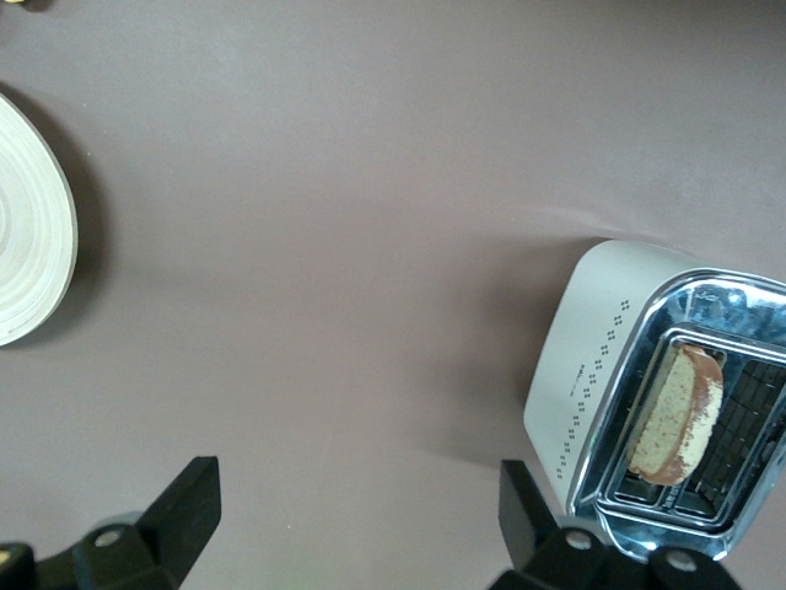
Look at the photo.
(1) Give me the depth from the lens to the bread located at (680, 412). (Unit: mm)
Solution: 326 mm.
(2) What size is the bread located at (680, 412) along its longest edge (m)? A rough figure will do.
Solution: 0.10 m.
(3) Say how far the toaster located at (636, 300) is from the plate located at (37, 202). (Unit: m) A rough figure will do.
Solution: 0.57 m.
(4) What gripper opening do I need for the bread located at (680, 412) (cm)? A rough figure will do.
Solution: 5 cm.
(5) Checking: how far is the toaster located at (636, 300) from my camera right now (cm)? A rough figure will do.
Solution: 36 cm.
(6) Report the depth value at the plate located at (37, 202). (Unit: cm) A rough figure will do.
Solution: 48 cm.
